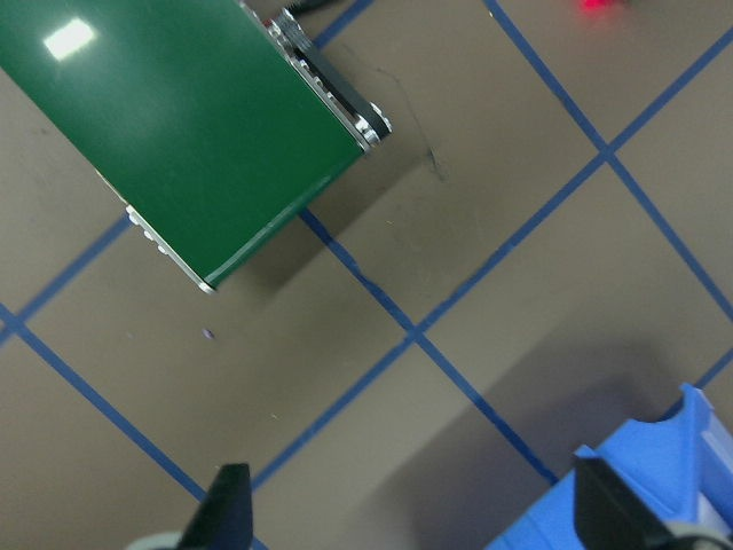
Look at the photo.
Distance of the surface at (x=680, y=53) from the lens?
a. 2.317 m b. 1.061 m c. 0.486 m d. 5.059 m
c
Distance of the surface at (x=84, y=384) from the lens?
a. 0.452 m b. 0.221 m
a
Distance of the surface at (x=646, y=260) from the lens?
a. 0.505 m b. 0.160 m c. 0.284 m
a
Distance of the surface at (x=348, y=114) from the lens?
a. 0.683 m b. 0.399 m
b
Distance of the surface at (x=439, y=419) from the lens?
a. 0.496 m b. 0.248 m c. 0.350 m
a
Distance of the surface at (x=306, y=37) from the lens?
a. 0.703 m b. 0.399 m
b
